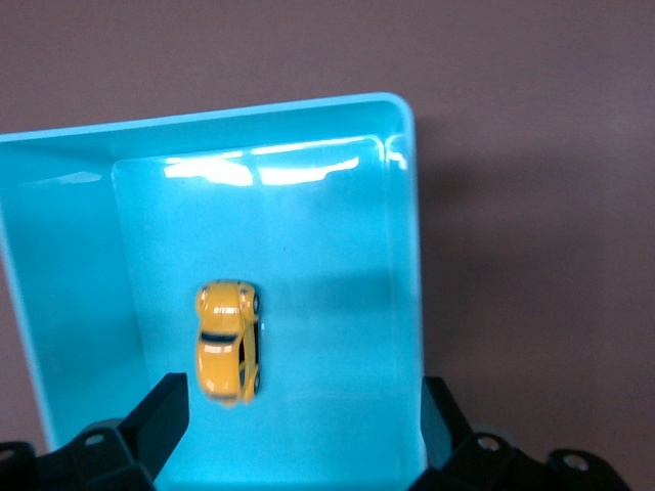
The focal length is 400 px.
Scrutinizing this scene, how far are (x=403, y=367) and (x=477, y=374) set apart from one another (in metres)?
0.061

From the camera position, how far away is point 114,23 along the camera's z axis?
11.84 inches

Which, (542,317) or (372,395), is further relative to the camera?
(372,395)

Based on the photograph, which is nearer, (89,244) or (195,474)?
(89,244)

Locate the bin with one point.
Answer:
[406,256]

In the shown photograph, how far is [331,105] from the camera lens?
8.23 inches

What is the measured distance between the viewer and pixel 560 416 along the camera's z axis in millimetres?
328

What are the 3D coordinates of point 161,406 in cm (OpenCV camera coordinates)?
(-5.5, 5.1, 12.9)

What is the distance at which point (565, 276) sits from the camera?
30.6 cm

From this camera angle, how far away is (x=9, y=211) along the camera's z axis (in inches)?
9.39

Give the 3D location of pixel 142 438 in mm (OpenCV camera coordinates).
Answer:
(-56, 56, 117)

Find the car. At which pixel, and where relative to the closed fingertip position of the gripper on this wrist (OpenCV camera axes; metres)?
[228, 342], offset (-0.068, 0.009, 0.140)

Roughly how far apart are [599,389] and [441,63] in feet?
0.941

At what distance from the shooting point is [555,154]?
29.0cm

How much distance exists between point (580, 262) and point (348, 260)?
17.9cm

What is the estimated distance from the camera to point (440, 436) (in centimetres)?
12.4

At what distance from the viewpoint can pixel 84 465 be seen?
97mm

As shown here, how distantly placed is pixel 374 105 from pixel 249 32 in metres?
0.141

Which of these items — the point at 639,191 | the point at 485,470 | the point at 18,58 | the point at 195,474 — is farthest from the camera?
the point at 195,474
